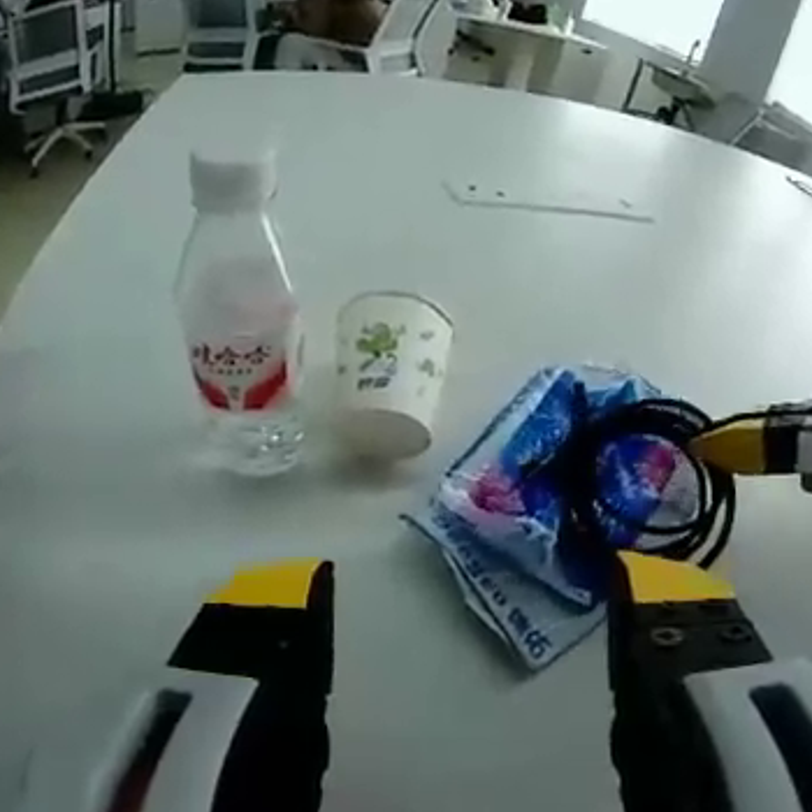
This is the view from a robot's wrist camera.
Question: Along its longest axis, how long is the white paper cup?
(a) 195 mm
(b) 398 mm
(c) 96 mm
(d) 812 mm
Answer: c

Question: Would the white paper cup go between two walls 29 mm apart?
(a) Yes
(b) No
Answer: b

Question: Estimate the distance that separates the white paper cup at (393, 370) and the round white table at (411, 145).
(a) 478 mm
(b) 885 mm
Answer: a

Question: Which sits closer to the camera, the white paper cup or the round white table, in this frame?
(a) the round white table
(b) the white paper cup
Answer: b

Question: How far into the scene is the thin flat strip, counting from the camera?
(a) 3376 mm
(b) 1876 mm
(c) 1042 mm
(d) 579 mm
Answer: d

